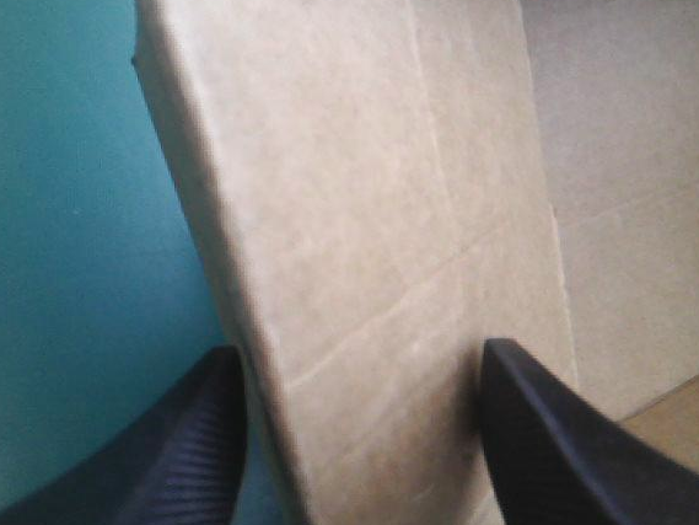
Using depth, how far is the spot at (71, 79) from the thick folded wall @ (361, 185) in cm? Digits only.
26.0

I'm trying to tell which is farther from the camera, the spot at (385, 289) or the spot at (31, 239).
spot at (31, 239)

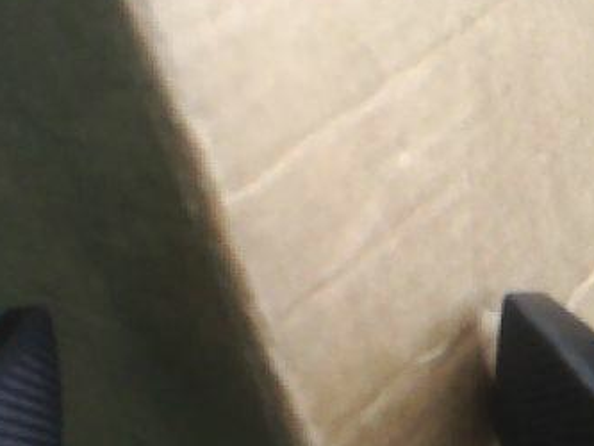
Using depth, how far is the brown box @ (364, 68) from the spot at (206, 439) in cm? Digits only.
5.2

